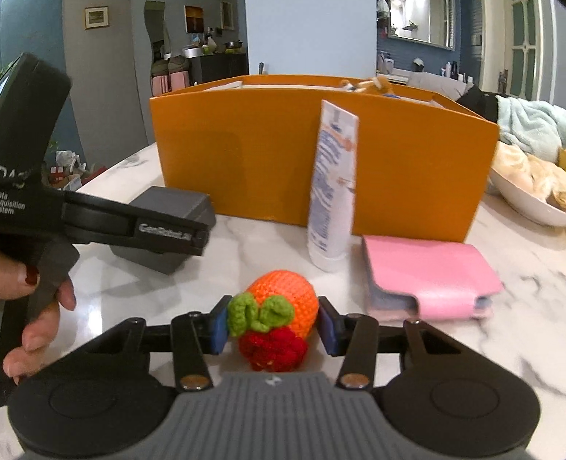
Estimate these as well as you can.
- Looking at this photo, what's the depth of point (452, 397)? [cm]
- 4.6 cm
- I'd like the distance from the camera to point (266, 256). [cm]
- 20.9 cm
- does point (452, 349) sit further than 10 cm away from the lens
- no
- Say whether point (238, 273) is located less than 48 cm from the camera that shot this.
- yes
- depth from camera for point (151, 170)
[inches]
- 15.3 in
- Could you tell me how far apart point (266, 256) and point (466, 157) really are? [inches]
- 6.6 in
